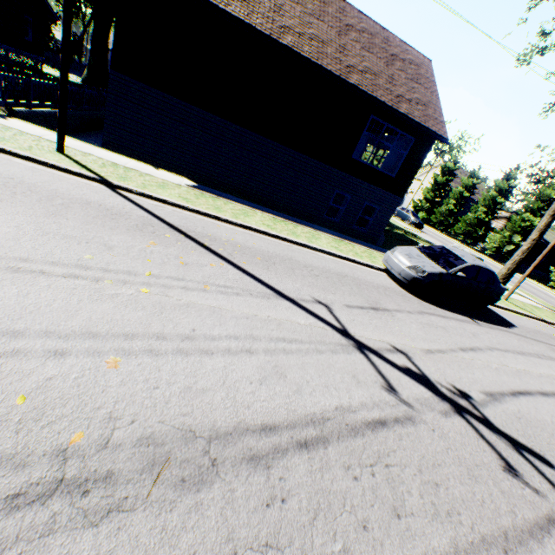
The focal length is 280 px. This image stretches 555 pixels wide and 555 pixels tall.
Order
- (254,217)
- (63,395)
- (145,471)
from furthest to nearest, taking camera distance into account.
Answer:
(254,217)
(63,395)
(145,471)

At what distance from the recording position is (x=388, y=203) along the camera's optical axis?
1608cm

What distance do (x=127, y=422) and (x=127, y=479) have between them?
451mm

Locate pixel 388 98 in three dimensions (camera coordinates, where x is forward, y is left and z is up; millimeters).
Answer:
(13492, -5418, 8707)

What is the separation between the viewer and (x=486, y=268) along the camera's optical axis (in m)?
9.73

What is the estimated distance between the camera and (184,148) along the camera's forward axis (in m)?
12.8

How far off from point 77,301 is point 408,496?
4251 mm

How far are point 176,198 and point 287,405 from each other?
6819mm

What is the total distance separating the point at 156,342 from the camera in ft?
10.7

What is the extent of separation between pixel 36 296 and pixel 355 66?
15.7m

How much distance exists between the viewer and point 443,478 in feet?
10.4

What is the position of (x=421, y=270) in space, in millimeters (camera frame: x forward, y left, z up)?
(8859, -4610, 208)

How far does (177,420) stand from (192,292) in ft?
7.21

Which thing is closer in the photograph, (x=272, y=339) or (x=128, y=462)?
(x=128, y=462)

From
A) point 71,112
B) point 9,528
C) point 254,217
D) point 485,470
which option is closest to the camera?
point 9,528

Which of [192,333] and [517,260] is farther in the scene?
[517,260]

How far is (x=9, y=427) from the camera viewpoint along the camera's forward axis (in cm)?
205

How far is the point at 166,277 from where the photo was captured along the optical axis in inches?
178

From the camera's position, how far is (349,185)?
15.1 m

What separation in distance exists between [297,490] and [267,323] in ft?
7.79

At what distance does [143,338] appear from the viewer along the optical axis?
3258 millimetres

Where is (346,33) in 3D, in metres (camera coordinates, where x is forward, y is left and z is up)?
(13.96, -3.47, 12.28)

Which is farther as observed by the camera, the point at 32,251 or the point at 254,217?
the point at 254,217
